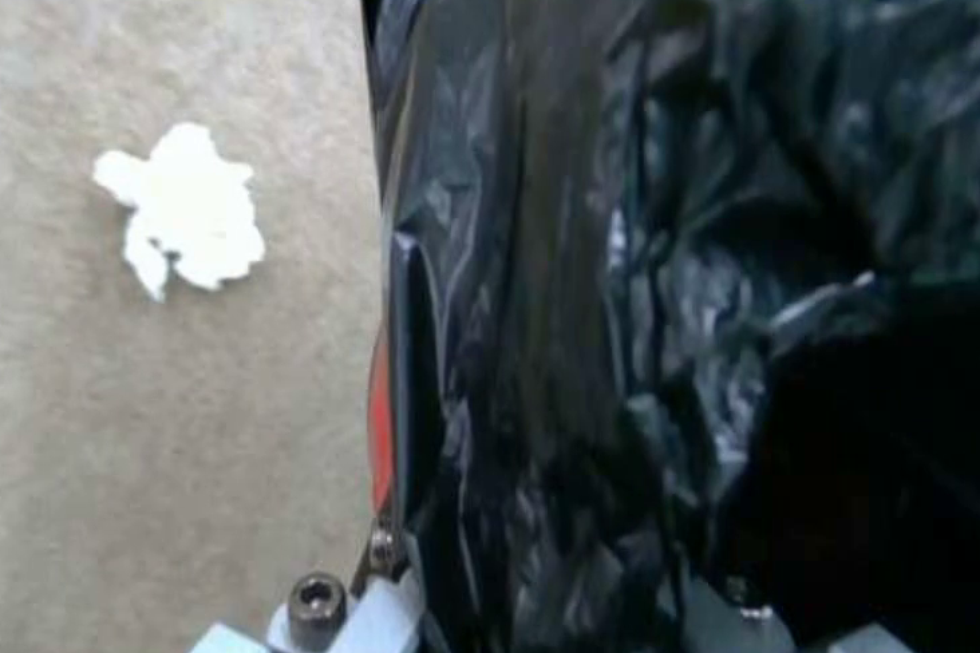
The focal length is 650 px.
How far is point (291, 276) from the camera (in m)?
0.430
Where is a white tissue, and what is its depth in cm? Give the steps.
Pixel: (189, 228)
Edge pixels: (127, 234), (245, 188)
Apparent size = √((245 - 127)² + (234 - 188)²) = 127 px
Actual size ≈ 7.1 cm
Distance = focal length × actual size / apparent size = 650 × 7.1 / 127 = 36.3 cm
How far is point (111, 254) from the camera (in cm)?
37.5
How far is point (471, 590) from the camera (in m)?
0.107
